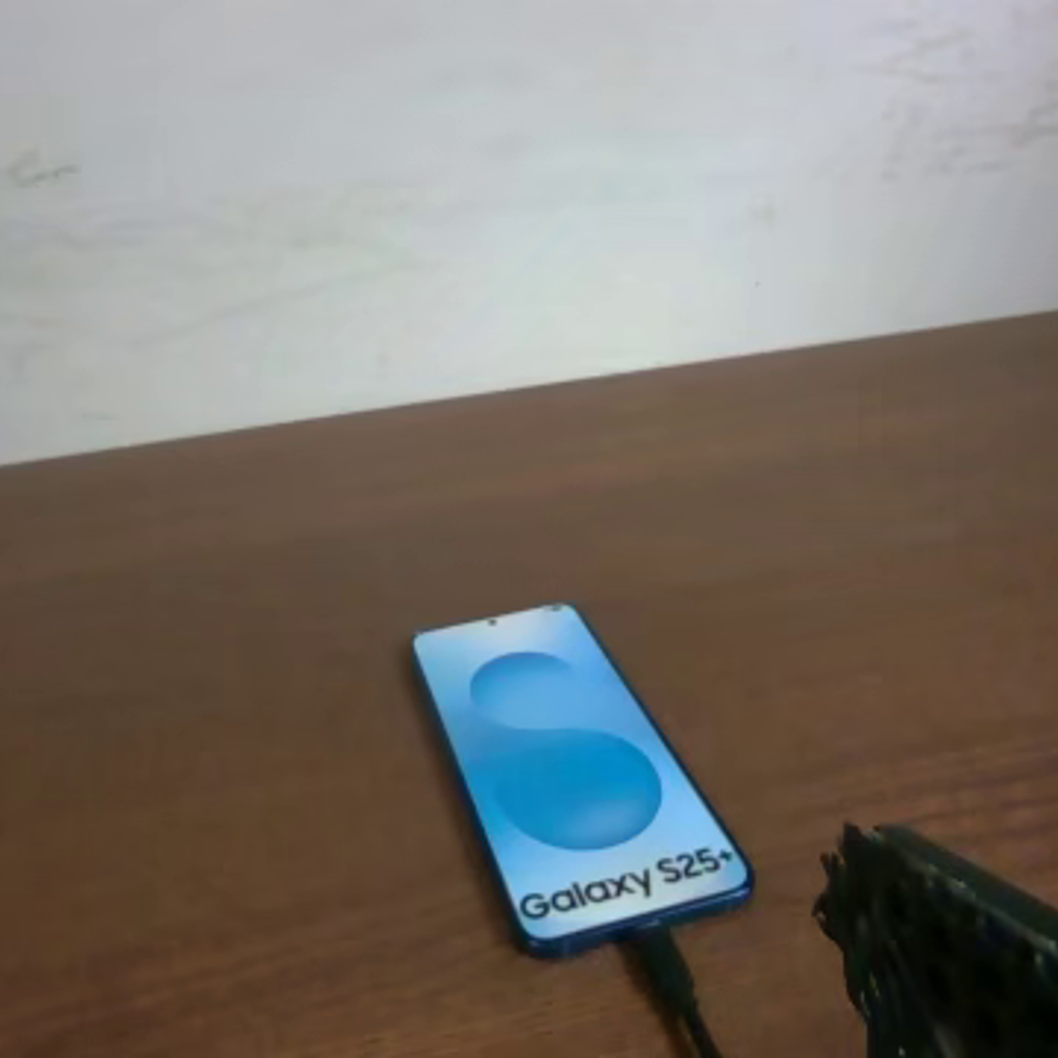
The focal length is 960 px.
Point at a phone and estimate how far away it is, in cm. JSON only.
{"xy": [618, 856], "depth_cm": 30.0}
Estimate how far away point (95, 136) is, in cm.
53.1
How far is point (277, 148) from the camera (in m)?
0.553
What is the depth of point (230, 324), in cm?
59.7
